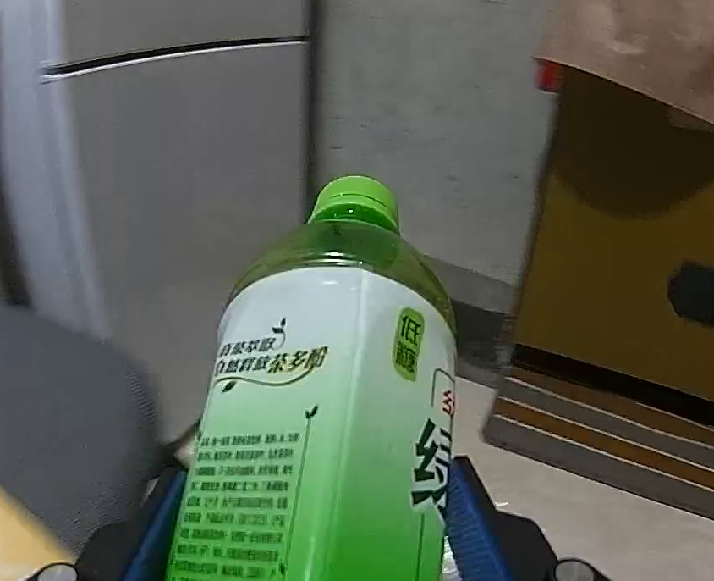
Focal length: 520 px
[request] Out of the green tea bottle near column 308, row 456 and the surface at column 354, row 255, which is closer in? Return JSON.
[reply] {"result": "green tea bottle near column 308, row 456"}
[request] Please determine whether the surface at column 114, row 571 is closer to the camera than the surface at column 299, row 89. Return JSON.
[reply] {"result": true}
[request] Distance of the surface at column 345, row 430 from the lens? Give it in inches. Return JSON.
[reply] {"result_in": 3.6}
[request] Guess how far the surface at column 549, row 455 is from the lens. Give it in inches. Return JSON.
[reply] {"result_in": 33.7}
